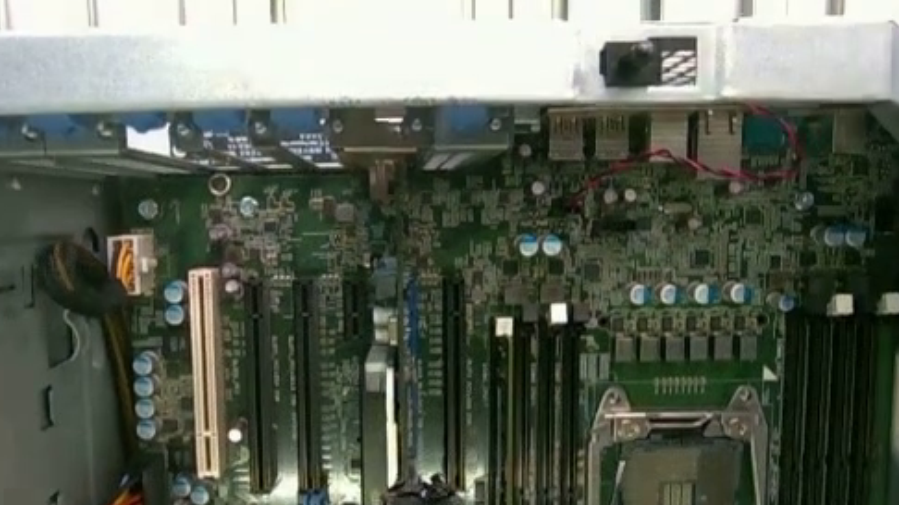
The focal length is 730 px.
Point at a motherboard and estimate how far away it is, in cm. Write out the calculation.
Position in the image: (526, 354)
Opposite edges: (135, 355), (884, 373)
Apparent size = √((884 - 135)² + (373 - 355)²) = 749 px
Physical size ≈ 31.4 cm
Distance from the camera = focal length · physical size / apparent size = 730 · 31.4 / 749 = 30.6 cm
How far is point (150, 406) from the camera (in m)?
0.30
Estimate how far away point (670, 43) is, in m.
0.15
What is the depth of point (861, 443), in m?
0.31
